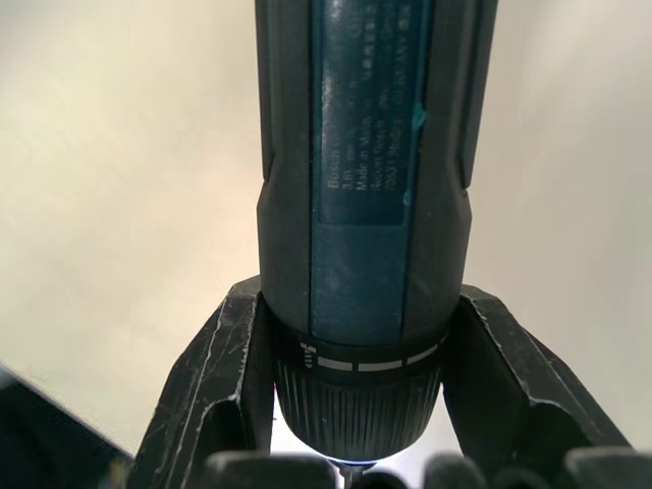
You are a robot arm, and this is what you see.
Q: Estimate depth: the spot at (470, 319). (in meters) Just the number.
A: 0.073
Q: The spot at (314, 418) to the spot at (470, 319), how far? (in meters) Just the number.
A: 0.037
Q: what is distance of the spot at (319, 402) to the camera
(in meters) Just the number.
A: 0.077
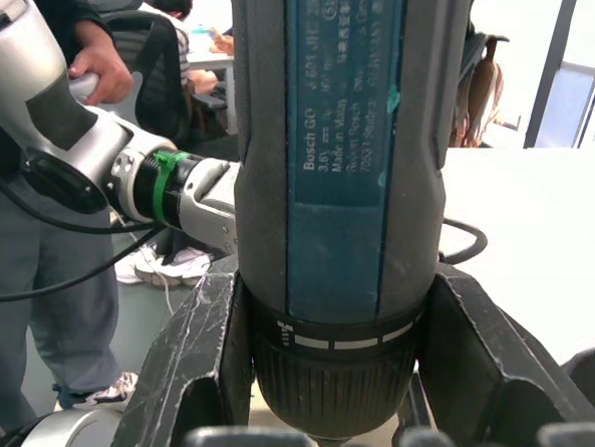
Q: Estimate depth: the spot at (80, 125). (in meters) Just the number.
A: 0.275
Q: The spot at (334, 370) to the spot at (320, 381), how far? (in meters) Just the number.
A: 0.004
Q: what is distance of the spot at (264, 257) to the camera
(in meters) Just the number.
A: 0.068
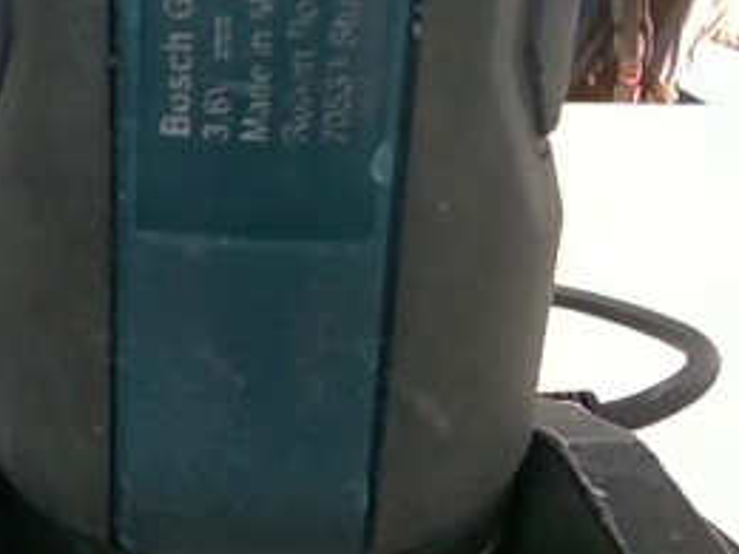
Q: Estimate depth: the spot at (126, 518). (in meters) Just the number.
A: 0.067
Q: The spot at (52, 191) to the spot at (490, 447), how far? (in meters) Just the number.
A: 0.031
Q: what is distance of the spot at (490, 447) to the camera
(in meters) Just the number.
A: 0.071
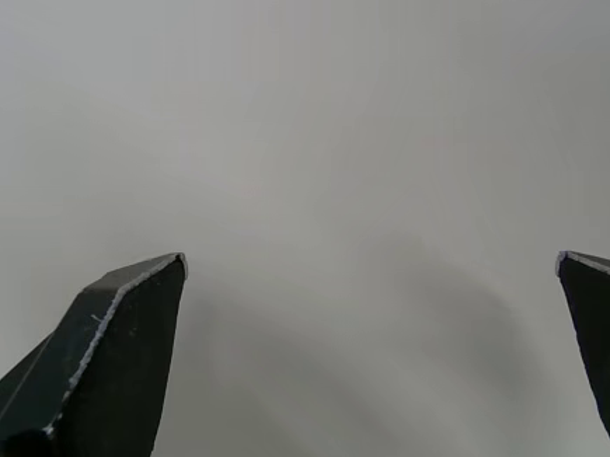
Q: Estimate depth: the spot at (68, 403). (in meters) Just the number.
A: 0.060
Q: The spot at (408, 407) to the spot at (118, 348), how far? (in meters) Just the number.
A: 0.071
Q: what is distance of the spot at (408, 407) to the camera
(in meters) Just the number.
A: 0.119
